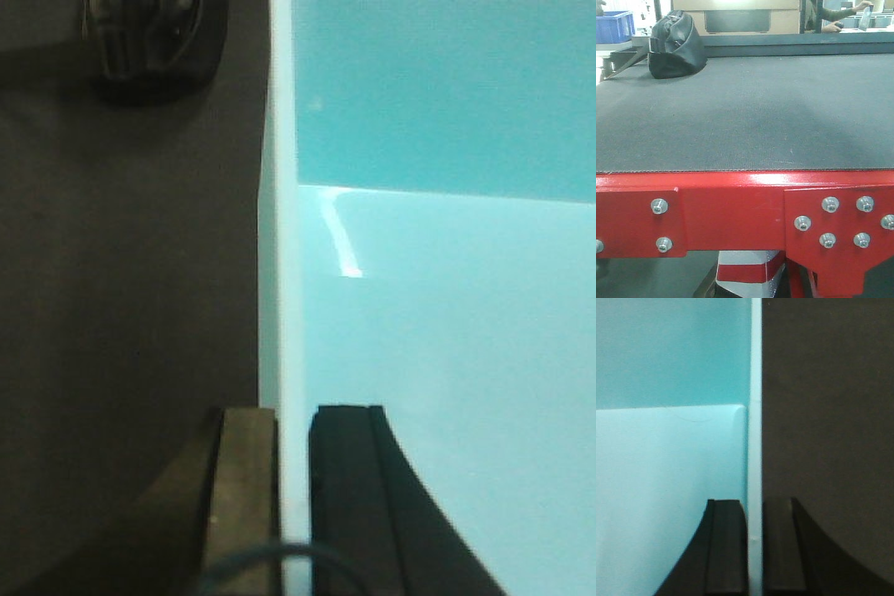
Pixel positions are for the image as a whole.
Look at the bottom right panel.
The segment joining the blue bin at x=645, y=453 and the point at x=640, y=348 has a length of 0.077 m.
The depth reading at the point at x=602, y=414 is 0.240 m.
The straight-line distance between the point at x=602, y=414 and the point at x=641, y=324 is 0.077 m.
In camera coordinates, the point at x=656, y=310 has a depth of 0.200 m.
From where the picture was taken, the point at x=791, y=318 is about 0.741 m away.
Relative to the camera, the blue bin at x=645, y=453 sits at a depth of 0.221 m.
